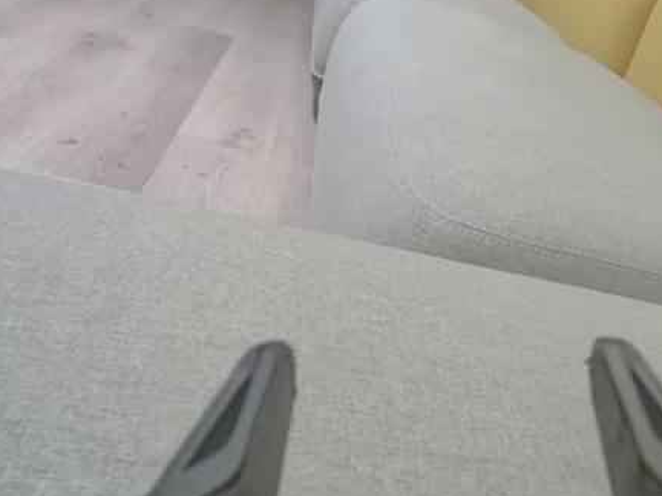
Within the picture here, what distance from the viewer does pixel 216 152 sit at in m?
1.457

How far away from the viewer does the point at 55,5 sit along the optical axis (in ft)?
6.806

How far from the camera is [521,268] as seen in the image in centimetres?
57.9

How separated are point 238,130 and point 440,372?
4.438 ft

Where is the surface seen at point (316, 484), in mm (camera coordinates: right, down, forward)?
(-4, 70, 218)

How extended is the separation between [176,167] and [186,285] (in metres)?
1.068

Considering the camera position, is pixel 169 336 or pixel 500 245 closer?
pixel 169 336

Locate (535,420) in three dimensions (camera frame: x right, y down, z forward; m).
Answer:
(0.076, 0.064, 0.268)

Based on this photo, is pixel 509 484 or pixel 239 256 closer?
pixel 509 484

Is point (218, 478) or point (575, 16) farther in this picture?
point (575, 16)

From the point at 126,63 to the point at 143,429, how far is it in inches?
67.04

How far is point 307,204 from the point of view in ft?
4.417

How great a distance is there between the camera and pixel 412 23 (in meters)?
1.210

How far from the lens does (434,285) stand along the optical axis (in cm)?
36.9

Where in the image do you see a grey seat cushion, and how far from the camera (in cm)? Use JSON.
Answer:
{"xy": [561, 164], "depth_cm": 67.8}

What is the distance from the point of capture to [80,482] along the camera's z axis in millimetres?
204

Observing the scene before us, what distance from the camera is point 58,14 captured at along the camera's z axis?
6.577ft

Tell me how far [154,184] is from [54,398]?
106.4cm
